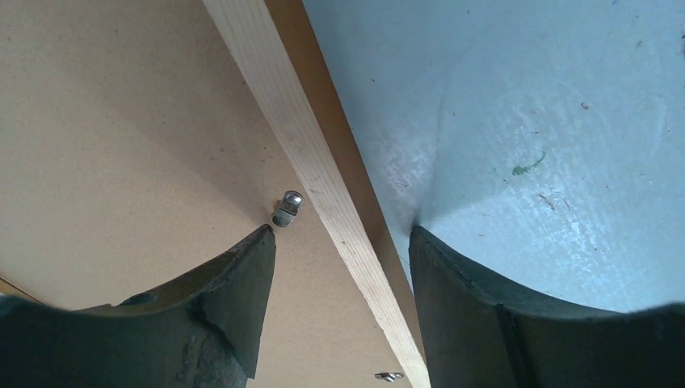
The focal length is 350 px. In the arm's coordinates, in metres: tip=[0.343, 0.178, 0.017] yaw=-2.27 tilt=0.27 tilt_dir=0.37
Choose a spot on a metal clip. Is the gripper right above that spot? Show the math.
Metal clip: pixel (287, 207)
Going straight down, the gripper lands at: (341, 233)
Offset right in the picture ≈ -0.021 m
Offset up in the picture ≈ 0.015 m
Picture right, in the arm's axes = (cos(yaw), sin(yaw)) = (cos(-2.27), sin(-2.27)) = (-0.644, -0.765)
Picture up, in the arm's axes = (-sin(yaw), cos(yaw)) = (0.765, -0.644)
Move = offset right · picture right + offset up · picture up = -0.021 · (-0.644, -0.765) + 0.015 · (0.765, -0.644) = (0.025, 0.006) m
Goal = tip + move = (0.343, 0.178) + (0.025, 0.006) = (0.368, 0.184) m
Length of the move = √(0.025² + 0.006²) = 0.026 m
Lined up (within 0.02 m)? 0.026 ≥ 0.02, so no
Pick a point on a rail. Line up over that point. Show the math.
Rail: pixel (341, 231)
Going straight down, the gripper lands at: (341, 233)
Offset right in the picture ≈ 0.004 m
Offset up in the picture ≈ 0.018 m
Picture right, in the arm's axes = (cos(yaw), sin(yaw)) = (cos(-2.27), sin(-2.27)) = (-0.644, -0.765)
Picture up, in the arm's axes = (-sin(yaw), cos(yaw)) = (0.765, -0.644)
Move = offset right · picture right + offset up · picture up = 0.004 · (-0.644, -0.765) + 0.018 · (0.765, -0.644) = (0.011, -0.015) m
Goal = tip + move = (0.343, 0.178) + (0.011, -0.015) = (0.354, 0.163) m
Length of the move = √(0.011² + (-0.015)²) = 0.019 m
Lined up before moving (within 0.02 m)? 0.019 < 0.02, so yes
